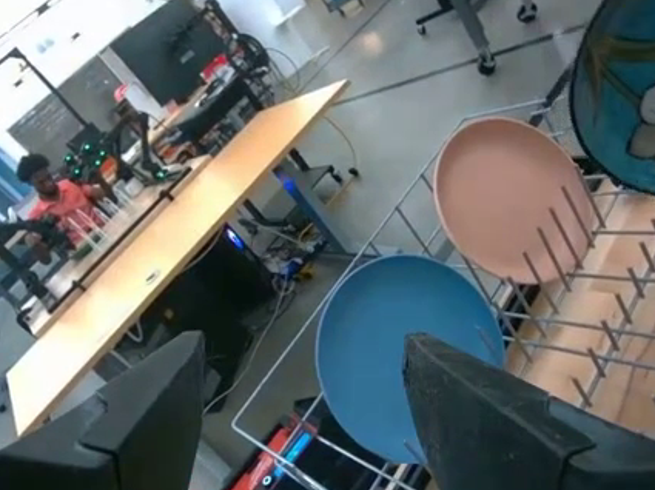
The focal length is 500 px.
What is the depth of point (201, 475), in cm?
205.8
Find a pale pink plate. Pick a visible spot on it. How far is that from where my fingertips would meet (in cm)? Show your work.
Where the fingertips would meet: pixel (306, 352), depth ≈ 11.0 cm
Pale pink plate: pixel (507, 168), depth ≈ 57.4 cm
Ahead = object depth − fingertip depth = 57.4 − 11.0 = 46.4 cm
Right of the fingertips ≈ 27.6 cm
Down from the fingertips ≈ -13.1 cm
Distance = √(ahead² + right² + down²) = √(46.4² + 27.6² + (-13.1)²) = 55.6 cm
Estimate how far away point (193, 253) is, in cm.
176.2
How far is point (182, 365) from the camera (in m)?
0.086
